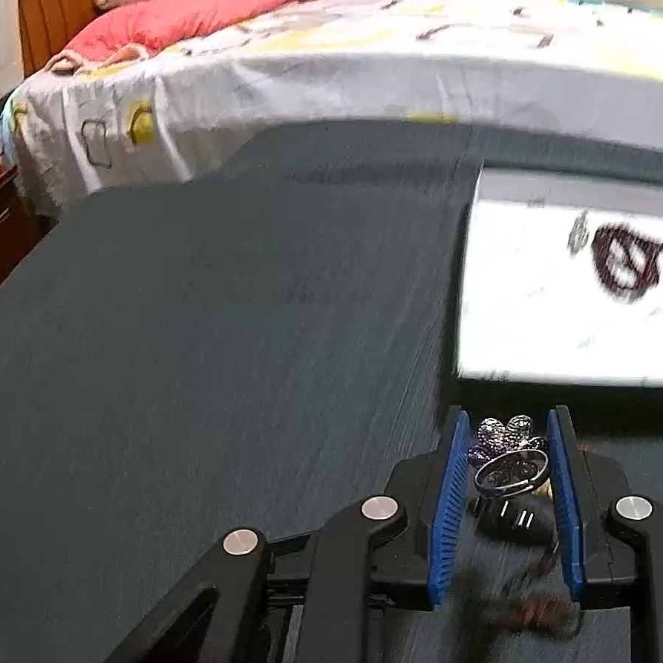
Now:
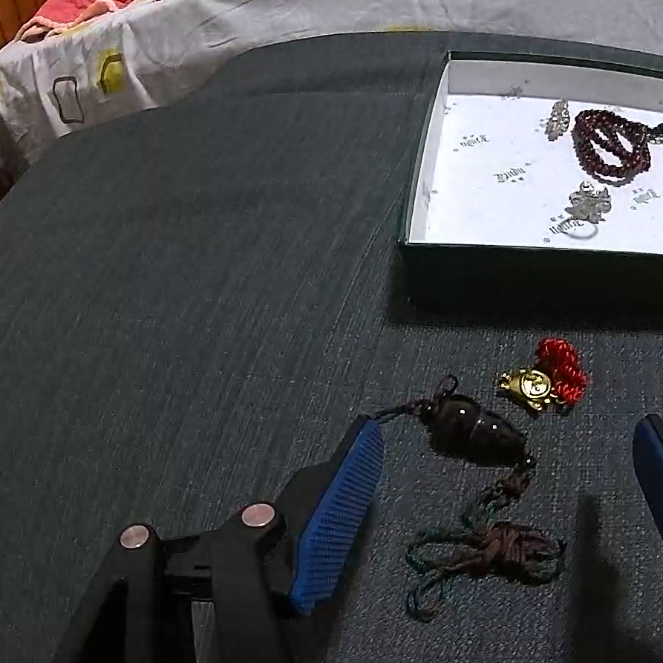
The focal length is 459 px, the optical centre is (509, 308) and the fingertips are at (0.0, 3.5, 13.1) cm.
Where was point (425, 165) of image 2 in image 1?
[465, 283]
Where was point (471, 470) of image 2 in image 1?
[510, 550]
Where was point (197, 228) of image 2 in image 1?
[252, 316]
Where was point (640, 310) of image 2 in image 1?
[649, 418]
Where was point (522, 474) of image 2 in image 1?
[551, 555]
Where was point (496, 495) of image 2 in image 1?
[530, 571]
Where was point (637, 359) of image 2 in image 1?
[643, 462]
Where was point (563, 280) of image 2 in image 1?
[586, 398]
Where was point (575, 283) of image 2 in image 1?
[596, 395]
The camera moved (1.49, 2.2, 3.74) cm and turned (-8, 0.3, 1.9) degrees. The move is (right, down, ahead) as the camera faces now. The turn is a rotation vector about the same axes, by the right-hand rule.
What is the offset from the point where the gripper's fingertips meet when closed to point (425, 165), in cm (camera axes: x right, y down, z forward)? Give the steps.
In image 1: (465, 283)
Lens distortion: too large to triangulate
Estimated depth ≈ 21.8 cm
Right of the camera ≈ -4.1 cm
Down from the camera ≈ -7.2 cm
Offset = (right, down, depth) − fingertips = (-4.1, -7.2, 21.8) − (0.0, 3.5, 13.1) = (-4.1, -10.7, 8.7) cm
Is that point where the fingertips would close? no
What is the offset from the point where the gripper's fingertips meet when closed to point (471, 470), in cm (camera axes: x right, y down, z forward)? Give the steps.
In image 1: (510, 550)
Lens distortion: too large to triangulate
Estimated depth ≈ 14.4 cm
Right of the camera ≈ -1.3 cm
Down from the camera ≈ 5.3 cm
Offset = (right, down, depth) − fingertips = (-1.3, 5.3, 14.4) − (0.0, 3.5, 13.1) = (-1.3, 1.8, 1.3) cm
Is that point where the fingertips would close? no
